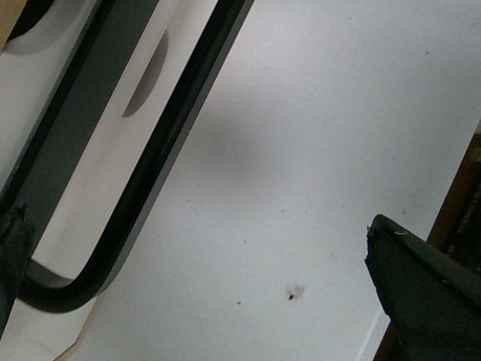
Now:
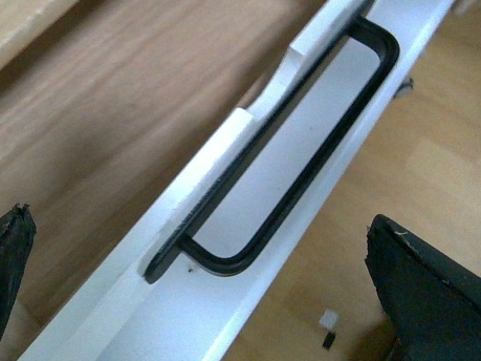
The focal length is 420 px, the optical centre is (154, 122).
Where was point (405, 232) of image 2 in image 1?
on the gripper
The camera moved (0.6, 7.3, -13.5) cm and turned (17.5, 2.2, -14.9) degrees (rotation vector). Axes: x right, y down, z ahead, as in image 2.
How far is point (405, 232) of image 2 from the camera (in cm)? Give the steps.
Same point in image 1: it moves with the camera, so can't triangulate
Estimated depth ≈ 9.0 cm
